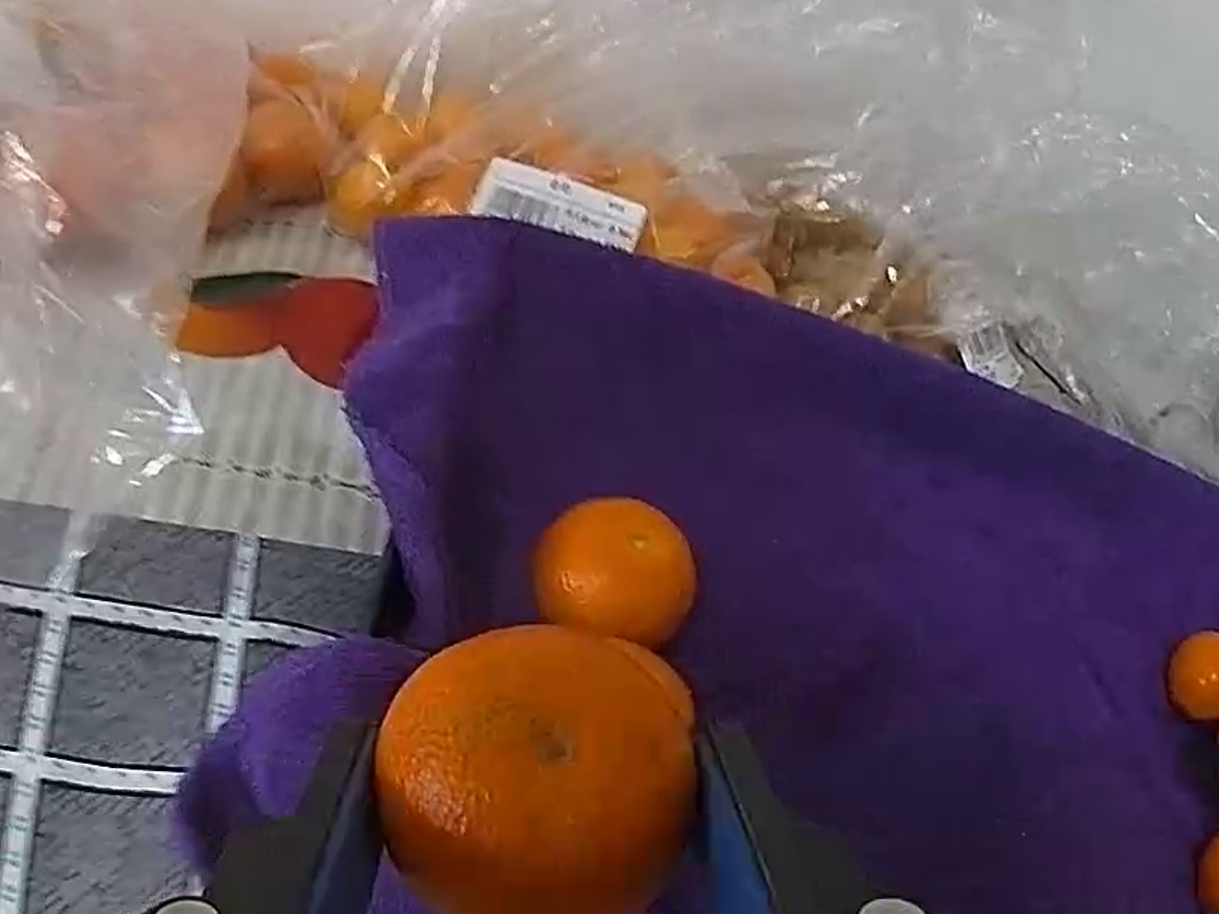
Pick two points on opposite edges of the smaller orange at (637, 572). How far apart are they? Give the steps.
Physical size ≈ 3.9 cm
Opposite edges: (537, 546), (696, 588)
Size in the image = √((696 − 537)² + (588 − 546)²) = 164 px
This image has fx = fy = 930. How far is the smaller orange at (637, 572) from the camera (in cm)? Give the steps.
Depth = focal length × physical size ÷ size in the image = 930 × 3.9 ÷ 164 = 22.1 cm
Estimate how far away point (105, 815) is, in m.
0.17
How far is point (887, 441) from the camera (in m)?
0.30
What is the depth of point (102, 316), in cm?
21.1
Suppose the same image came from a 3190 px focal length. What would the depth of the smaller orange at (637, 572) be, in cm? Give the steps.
Depth = focal length × physical size ÷ size in the image = 3190 × 3.9 ÷ 164 = 75.9 cm
